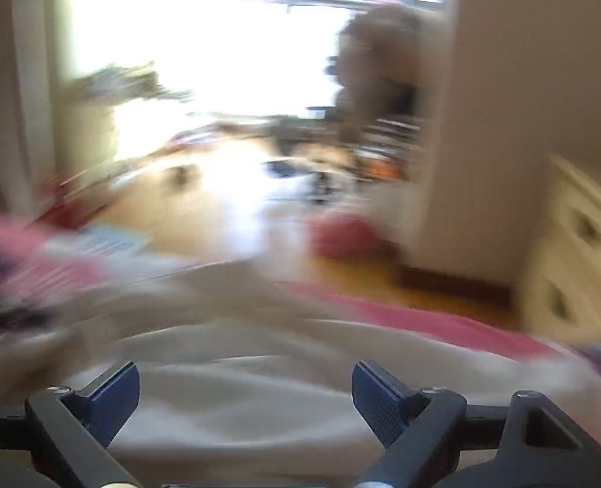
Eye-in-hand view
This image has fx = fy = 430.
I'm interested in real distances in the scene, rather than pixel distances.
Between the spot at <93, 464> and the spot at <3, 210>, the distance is 1.90 m.
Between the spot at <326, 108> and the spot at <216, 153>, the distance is 1.02 m.
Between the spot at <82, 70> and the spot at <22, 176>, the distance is 0.62 m.
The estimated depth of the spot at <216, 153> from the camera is 2.60 m.
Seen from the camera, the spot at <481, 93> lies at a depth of 1.14 m.
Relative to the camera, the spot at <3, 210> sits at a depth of 1.52 m.
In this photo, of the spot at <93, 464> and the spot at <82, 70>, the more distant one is the spot at <82, 70>.
